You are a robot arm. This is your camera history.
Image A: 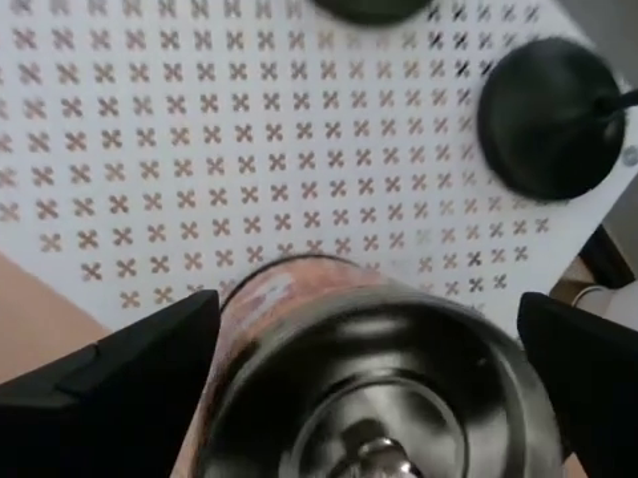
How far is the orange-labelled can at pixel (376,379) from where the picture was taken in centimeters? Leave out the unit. 8.6
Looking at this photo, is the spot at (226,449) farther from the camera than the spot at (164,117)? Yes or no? No
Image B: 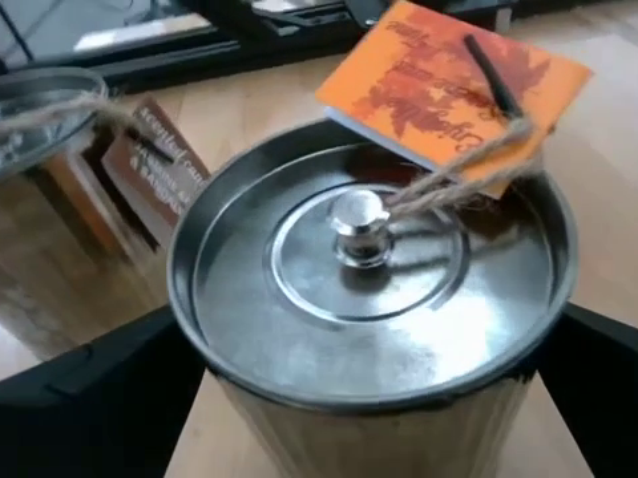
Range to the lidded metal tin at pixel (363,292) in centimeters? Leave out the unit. 8.4
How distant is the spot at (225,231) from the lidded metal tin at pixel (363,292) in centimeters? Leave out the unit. 3.7
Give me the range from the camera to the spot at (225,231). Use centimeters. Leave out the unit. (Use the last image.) 10.1
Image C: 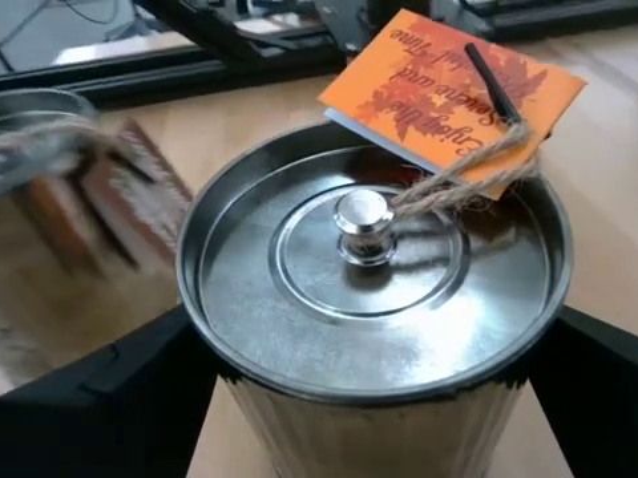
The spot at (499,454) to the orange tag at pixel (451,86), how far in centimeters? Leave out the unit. 11.4
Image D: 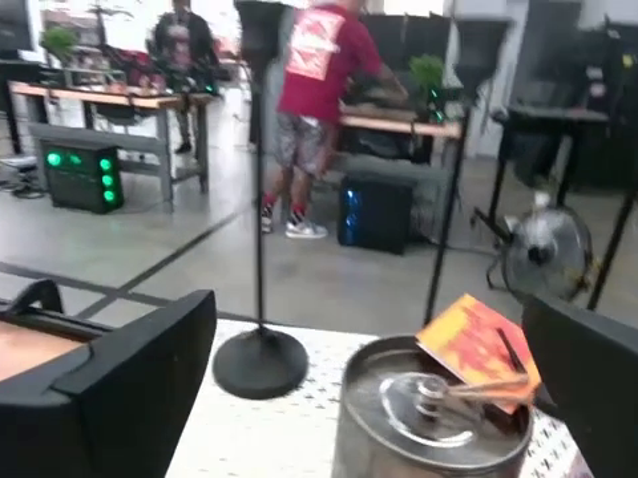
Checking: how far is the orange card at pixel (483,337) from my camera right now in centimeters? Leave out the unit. 19.0
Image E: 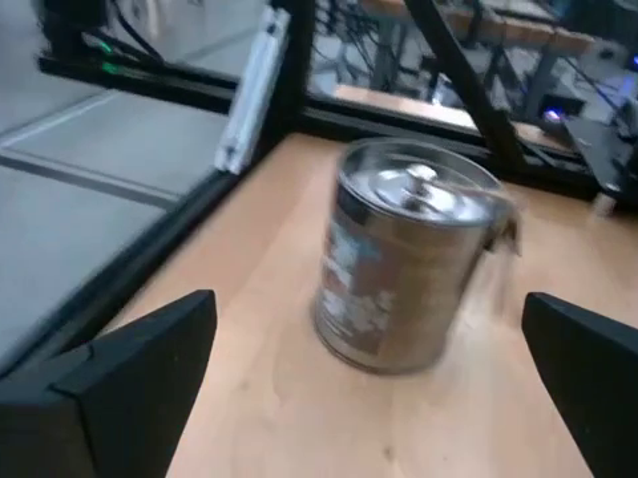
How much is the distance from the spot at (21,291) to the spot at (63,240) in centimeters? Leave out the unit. 24.9
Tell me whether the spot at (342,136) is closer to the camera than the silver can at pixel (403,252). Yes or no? No
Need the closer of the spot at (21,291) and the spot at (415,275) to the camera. spot at (415,275)
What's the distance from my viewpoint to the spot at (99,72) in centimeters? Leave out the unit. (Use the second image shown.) 35.5
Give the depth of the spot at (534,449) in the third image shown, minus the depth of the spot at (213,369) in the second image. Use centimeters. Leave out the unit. 6.0
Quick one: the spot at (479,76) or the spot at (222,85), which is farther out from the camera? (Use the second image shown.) spot at (222,85)
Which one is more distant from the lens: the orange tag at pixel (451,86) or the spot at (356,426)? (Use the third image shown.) orange tag at pixel (451,86)
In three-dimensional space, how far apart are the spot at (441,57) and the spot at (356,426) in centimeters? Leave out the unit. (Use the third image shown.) 9.0
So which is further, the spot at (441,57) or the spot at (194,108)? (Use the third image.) spot at (194,108)
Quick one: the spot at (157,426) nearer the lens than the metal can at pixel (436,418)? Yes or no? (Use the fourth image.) Yes
